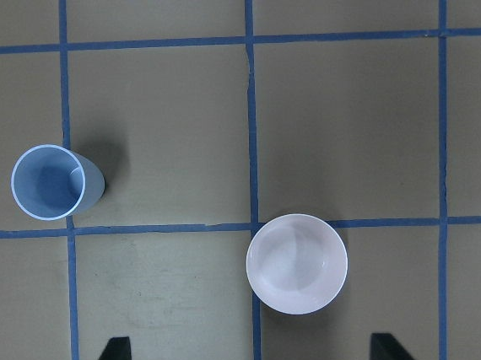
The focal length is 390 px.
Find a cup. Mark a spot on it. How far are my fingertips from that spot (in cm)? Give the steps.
Where the fingertips would meet: at (247, 344), depth ≈ 16.0 cm
Cup: at (56, 183), depth ≈ 49.2 cm
Forward = object depth - fingertip depth = 49.2 - 16.0 = 33.2 cm
Right of the fingertips ≈ -21.4 cm
Down from the fingertips ≈ -8.3 cm
Distance = √(forward² + right² + down²) = √(33.2² + (-21.4)² + (-8.3)²) = 40.4 cm
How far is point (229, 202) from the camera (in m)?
0.506
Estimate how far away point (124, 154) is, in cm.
50.9
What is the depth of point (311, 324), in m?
0.508
